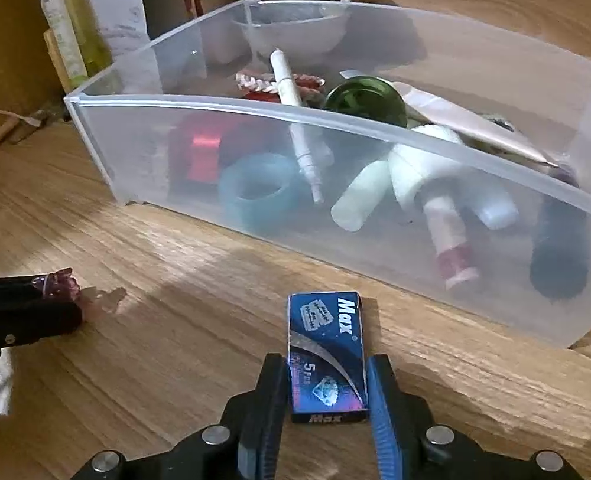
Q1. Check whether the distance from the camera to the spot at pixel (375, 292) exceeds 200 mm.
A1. no

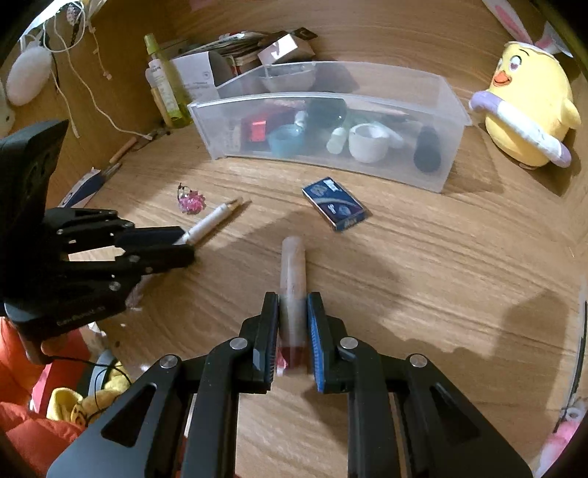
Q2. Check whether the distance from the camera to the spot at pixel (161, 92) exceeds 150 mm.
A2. yes

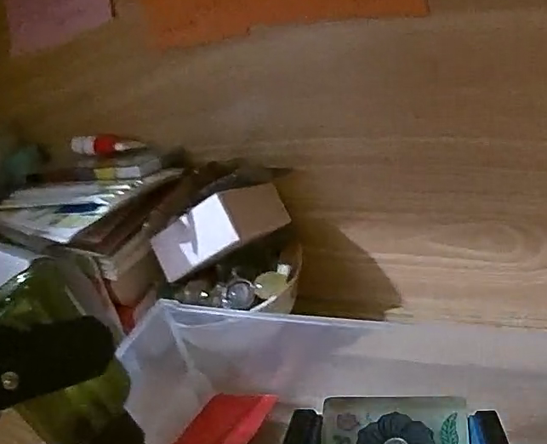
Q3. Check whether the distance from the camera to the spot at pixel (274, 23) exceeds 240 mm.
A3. yes

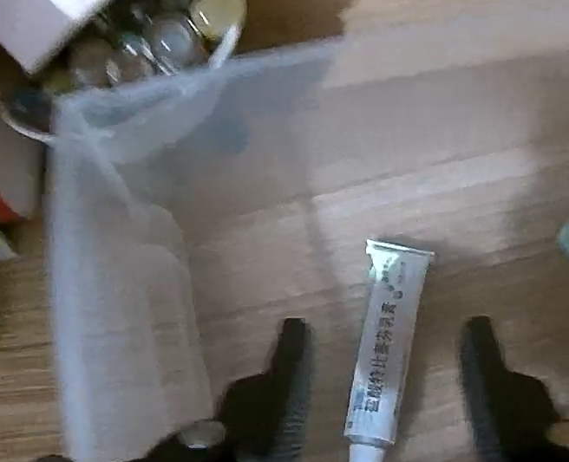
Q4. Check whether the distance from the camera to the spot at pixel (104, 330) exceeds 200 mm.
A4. no

